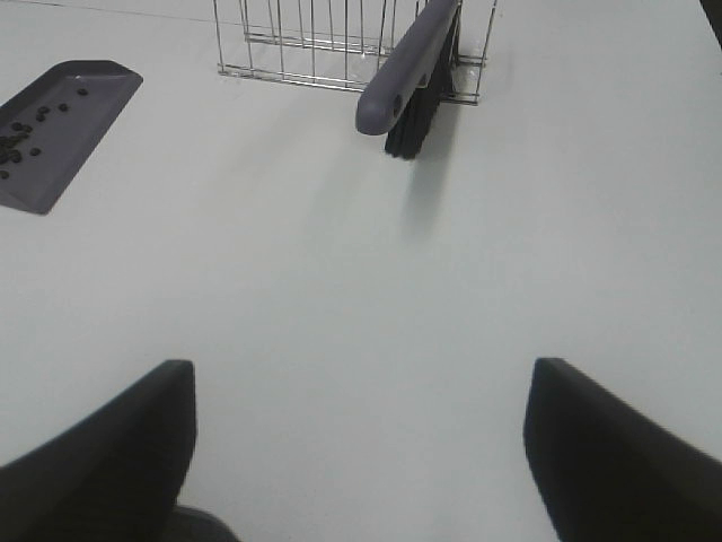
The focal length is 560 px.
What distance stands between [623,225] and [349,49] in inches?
15.00

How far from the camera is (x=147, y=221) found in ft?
1.596

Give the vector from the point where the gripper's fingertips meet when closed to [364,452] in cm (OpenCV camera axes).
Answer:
(0.2, 9.5, 23.7)

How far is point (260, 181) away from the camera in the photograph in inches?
20.65

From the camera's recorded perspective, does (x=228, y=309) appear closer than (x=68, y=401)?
No

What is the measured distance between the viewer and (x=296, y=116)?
1.948 ft

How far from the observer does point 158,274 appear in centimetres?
44.8

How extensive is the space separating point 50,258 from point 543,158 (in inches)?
17.65

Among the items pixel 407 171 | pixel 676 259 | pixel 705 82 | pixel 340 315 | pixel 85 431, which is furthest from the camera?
pixel 705 82

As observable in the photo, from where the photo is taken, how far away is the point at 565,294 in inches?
17.41

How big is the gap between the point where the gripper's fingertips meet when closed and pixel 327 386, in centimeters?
27.4

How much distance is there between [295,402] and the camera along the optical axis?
378 mm

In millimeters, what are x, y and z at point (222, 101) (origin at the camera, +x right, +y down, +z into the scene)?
(-149, -161, 608)

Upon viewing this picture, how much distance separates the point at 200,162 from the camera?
1.770ft

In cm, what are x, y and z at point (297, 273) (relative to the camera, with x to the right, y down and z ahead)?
(-5.1, 1.8, 45.1)

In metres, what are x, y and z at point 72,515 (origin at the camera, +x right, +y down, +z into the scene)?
(-0.035, 0.032, 0.070)

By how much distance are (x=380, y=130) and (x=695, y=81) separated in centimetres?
45.8

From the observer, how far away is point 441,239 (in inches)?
18.86

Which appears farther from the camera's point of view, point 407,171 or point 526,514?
point 407,171

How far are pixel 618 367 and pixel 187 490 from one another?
0.297 m

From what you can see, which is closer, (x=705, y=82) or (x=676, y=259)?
(x=676, y=259)

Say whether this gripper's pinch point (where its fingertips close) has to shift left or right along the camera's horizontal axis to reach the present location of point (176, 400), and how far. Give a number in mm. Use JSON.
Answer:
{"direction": "left", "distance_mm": 34}

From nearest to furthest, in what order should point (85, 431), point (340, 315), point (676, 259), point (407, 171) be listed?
point (85, 431) → point (340, 315) → point (676, 259) → point (407, 171)

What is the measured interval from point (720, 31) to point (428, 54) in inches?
21.93

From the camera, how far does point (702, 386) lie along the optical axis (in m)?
0.392

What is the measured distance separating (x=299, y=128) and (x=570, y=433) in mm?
515

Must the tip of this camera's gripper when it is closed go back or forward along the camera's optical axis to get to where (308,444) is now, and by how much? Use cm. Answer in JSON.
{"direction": "forward", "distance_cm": 23.9}
